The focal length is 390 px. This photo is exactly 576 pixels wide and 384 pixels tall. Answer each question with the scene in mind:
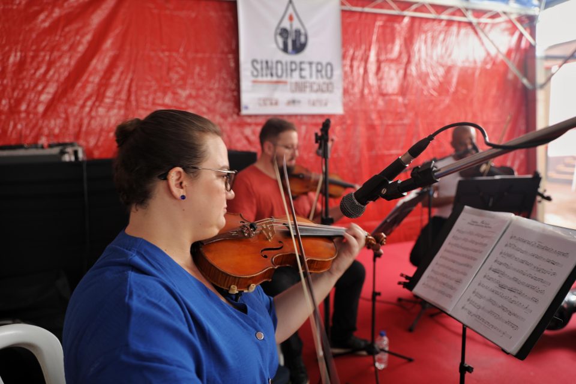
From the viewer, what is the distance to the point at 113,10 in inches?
147

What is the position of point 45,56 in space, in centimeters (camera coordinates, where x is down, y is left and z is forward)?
(-122, 217, 353)

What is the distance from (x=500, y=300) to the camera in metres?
1.17

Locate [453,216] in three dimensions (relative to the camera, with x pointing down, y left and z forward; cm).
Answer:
(9, -63, 151)

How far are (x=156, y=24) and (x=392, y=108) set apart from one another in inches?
113

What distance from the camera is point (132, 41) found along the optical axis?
3.81 m

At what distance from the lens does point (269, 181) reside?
8.43 feet

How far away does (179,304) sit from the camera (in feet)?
2.79

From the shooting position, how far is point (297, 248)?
64.2 inches

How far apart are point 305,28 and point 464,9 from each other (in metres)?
2.35

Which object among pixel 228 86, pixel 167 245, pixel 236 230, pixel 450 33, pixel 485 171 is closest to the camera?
pixel 167 245

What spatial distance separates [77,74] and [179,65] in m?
0.94

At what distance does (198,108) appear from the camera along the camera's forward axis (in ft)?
13.5

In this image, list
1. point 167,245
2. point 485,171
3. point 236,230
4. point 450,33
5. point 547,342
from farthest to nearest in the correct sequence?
1. point 450,33
2. point 485,171
3. point 547,342
4. point 236,230
5. point 167,245

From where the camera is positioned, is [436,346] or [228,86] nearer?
[436,346]

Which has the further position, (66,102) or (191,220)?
(66,102)

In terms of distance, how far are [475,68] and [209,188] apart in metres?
5.40

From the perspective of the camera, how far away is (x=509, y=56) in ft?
18.2

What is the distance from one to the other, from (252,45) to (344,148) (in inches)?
62.3

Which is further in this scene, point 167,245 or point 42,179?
point 42,179

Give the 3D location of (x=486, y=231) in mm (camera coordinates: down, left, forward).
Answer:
(134, -674, 1341)

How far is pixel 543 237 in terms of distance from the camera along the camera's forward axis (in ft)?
3.77

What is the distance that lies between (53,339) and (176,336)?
525mm
